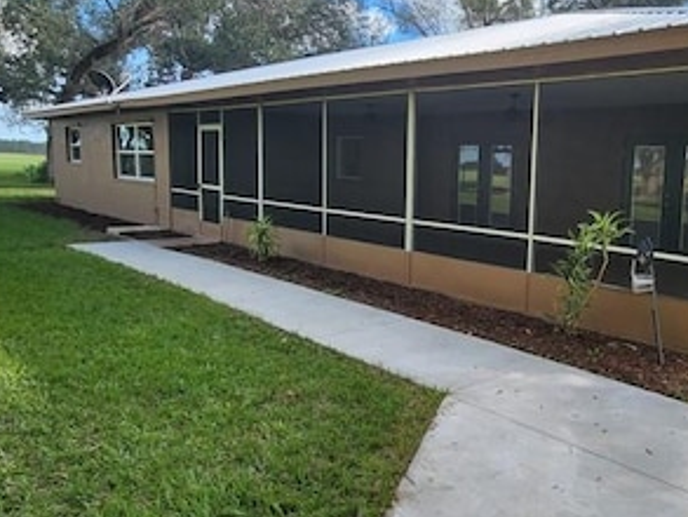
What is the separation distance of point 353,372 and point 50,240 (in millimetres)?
8340

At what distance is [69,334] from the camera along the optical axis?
6.02 m

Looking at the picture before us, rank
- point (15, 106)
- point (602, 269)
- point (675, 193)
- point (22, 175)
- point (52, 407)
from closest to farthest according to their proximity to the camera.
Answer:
point (52, 407) < point (602, 269) < point (675, 193) < point (15, 106) < point (22, 175)

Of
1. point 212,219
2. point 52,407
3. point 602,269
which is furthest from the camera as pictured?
point 212,219

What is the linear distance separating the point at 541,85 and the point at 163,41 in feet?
84.8

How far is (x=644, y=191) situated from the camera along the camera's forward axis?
6509 millimetres

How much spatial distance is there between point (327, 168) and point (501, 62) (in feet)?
12.7

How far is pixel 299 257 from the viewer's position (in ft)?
31.9

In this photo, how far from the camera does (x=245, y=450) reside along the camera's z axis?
3.69 meters

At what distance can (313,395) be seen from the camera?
14.6 ft

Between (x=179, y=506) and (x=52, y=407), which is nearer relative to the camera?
(x=179, y=506)

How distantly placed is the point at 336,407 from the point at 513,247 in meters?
3.00

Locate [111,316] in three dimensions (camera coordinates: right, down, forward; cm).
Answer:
(-204, 51, 662)

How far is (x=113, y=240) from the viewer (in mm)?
12068

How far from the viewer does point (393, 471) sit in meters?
3.39

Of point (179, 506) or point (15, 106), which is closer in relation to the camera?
point (179, 506)

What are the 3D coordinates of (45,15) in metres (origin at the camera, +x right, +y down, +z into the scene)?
(-8.98, -7.77, 22.59)

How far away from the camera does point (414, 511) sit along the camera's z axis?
3015 mm

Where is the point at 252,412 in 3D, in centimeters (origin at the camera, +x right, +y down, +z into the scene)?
(-51, 94, 422)

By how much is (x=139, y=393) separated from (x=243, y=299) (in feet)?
9.34

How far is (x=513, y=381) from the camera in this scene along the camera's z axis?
4592 millimetres

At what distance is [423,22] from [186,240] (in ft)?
72.1

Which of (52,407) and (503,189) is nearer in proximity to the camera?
(52,407)
